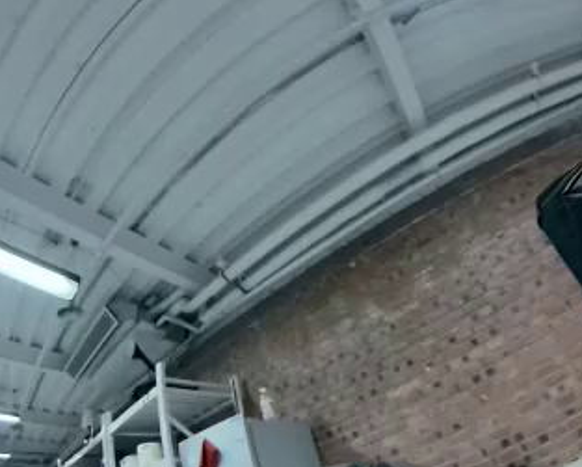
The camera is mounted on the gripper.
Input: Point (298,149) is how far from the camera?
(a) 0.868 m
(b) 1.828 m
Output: b
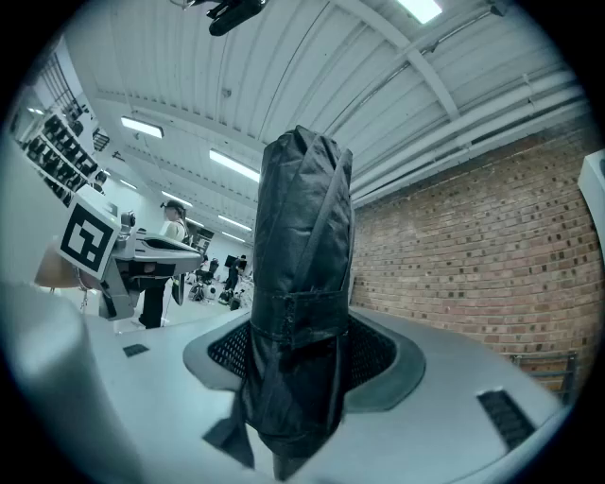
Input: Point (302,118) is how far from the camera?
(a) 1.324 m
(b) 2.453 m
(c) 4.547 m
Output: a
